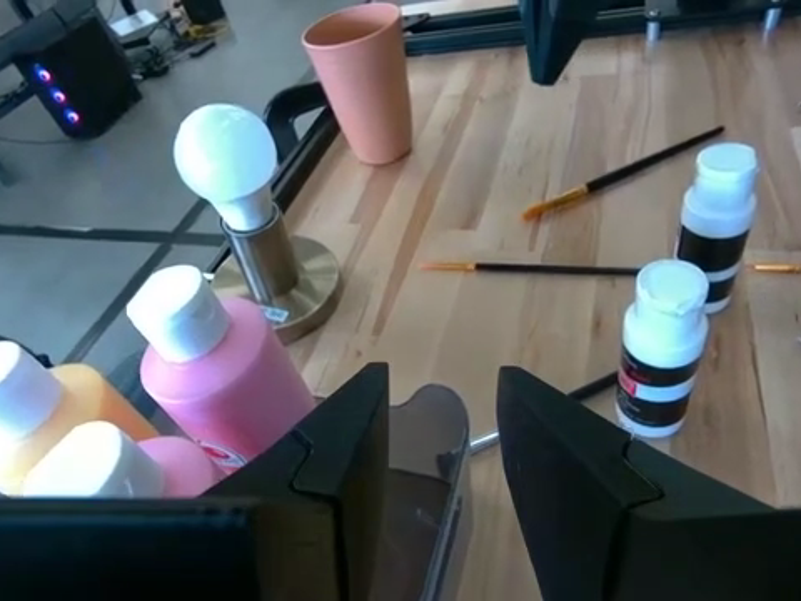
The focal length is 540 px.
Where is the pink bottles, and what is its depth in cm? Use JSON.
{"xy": [214, 358], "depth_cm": 18.5}
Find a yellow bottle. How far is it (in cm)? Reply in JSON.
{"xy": [15, 396], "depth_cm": 17.2}
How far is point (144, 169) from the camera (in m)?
2.630
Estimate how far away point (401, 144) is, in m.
0.510
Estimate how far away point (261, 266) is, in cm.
36.6
